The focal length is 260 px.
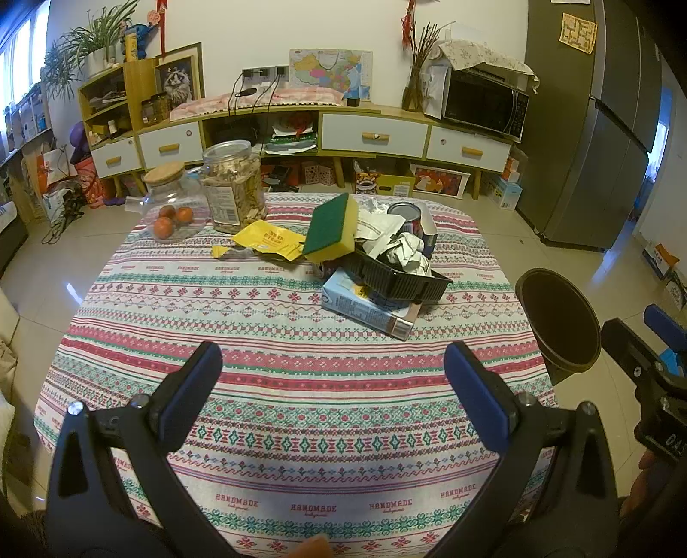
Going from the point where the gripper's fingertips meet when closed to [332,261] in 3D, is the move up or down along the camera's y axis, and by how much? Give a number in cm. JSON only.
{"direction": "up", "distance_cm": 4.6}

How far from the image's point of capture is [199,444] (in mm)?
195

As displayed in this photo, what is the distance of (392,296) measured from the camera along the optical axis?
27.4cm

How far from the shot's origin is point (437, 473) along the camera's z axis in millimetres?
186

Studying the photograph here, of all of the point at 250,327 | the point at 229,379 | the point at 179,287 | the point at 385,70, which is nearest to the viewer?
the point at 229,379

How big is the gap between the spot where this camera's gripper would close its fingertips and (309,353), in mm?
173

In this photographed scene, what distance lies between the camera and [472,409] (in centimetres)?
7.8

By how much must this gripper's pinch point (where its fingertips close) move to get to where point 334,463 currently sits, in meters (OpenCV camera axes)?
(0.002, 0.147, 0.069)

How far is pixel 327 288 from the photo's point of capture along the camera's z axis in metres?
0.32

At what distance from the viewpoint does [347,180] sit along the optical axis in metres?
1.23

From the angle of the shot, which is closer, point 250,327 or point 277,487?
point 277,487

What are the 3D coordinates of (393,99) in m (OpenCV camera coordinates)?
(0.312, -0.876, 1.129)

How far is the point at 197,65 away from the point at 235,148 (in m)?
1.14

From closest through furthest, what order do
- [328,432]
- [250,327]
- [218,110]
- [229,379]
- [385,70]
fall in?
[328,432], [229,379], [250,327], [218,110], [385,70]

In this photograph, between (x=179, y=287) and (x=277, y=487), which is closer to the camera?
(x=277, y=487)

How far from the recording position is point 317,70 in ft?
3.35

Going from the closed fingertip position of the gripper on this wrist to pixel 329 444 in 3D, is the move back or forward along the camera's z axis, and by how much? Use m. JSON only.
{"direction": "forward", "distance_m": 0.084}

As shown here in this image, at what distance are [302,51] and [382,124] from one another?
0.56 metres

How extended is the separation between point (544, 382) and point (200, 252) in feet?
1.86

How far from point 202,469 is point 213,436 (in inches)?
1.56

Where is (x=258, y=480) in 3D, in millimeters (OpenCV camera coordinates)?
(-68, 194, 179)

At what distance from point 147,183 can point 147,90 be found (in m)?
1.13

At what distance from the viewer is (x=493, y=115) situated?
2.850 feet

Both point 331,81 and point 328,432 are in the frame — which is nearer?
point 328,432

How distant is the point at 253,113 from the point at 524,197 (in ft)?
4.72

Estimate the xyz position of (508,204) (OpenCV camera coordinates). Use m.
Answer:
(0.991, -0.365, 1.218)

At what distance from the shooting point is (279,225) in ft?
1.49
